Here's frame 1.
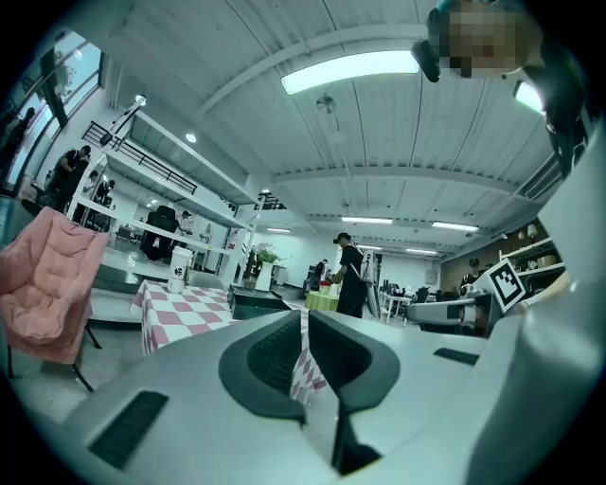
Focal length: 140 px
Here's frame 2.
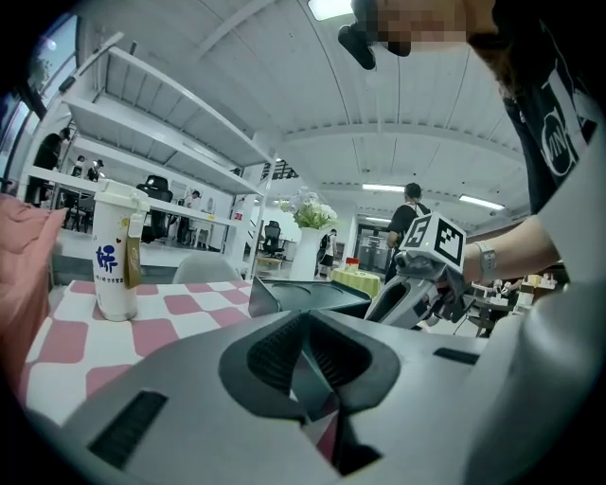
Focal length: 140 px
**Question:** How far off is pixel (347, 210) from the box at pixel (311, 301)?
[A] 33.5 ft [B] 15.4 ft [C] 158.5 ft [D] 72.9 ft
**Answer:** B

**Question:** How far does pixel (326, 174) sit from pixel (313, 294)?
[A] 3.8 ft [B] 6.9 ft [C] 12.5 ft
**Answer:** C

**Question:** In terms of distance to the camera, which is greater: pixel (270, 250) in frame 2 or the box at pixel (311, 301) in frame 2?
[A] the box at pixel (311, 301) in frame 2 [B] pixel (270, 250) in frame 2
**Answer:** B

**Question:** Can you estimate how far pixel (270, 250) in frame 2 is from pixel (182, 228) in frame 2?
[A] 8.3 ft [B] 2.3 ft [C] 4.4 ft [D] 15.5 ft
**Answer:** A

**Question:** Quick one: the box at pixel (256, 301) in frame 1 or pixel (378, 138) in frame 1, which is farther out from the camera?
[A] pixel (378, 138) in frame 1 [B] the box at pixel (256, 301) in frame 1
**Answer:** A

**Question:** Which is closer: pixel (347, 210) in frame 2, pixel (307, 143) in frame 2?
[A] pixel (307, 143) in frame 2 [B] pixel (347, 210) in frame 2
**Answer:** A

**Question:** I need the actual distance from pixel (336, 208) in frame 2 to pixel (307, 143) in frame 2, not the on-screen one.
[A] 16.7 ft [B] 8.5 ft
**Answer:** B

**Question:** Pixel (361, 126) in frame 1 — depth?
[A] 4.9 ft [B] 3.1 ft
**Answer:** A

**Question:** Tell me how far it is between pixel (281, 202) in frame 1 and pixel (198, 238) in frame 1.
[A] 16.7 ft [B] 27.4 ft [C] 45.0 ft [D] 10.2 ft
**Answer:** D

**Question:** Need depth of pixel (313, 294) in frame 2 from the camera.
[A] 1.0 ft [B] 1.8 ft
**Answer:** A

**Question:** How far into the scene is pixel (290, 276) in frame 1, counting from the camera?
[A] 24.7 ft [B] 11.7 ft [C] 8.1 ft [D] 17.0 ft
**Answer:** D

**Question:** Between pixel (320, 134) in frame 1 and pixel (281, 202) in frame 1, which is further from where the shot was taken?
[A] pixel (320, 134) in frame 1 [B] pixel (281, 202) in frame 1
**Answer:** B

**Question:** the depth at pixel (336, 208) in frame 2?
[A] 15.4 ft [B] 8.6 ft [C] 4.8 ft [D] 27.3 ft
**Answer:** A

